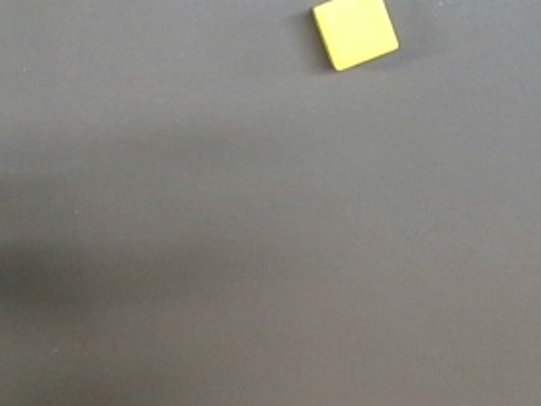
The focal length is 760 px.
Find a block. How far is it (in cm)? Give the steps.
Position in the image: (356, 28)
Edges: (321, 42), (390, 15)
Size in pixels = √((390 − 321)² + (42 − 15)²) = 74 px
Real size ≈ 5.4 cm
Depth = focal length × real size / size in pixels = 760 × 5.4 / 74 = 55.5 cm
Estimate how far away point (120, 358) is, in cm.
66.1
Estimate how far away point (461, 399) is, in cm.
67.6
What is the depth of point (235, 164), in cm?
62.2
